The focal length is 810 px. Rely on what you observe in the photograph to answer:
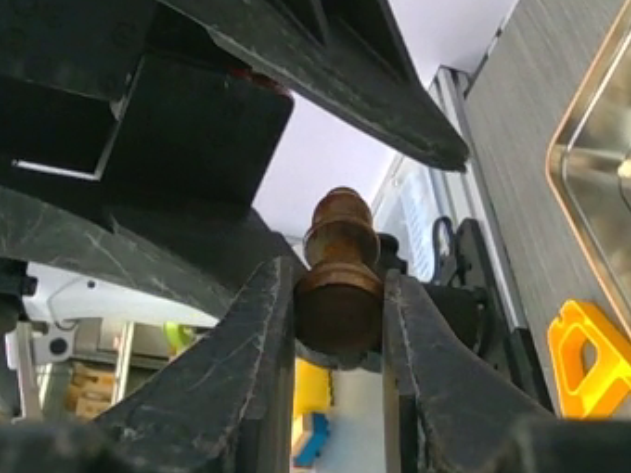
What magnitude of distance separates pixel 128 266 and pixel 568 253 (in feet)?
1.303

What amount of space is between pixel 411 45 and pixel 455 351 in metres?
0.728

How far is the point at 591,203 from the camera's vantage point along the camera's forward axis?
18.28 inches

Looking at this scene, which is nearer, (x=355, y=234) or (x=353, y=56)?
(x=355, y=234)

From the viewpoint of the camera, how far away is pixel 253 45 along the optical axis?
175 millimetres

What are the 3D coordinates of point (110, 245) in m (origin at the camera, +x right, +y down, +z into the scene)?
(-0.051, 0.002, 0.204)

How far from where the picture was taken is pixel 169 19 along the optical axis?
0.217 meters

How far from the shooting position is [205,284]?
0.651ft

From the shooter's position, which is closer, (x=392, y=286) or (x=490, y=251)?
(x=392, y=286)

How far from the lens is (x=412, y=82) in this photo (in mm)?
188

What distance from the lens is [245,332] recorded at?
10.7 centimetres

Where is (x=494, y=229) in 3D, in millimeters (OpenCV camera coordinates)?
(146, -6, 647)

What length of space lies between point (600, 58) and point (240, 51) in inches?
12.50

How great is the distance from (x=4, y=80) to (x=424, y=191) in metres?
0.609

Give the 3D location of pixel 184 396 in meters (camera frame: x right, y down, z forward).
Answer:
(-0.014, 0.017, 0.086)

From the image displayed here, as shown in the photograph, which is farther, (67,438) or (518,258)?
(518,258)

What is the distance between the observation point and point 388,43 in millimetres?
201

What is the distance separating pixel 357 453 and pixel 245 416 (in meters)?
0.803

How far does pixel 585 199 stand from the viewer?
46.5 centimetres

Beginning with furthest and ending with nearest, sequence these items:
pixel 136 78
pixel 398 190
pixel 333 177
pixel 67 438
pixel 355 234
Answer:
pixel 333 177, pixel 398 190, pixel 136 78, pixel 355 234, pixel 67 438

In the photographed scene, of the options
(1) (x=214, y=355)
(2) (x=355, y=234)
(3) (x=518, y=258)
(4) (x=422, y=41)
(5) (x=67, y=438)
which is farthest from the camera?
(4) (x=422, y=41)

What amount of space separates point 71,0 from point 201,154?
0.057 meters

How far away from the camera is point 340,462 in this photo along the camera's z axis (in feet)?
2.924
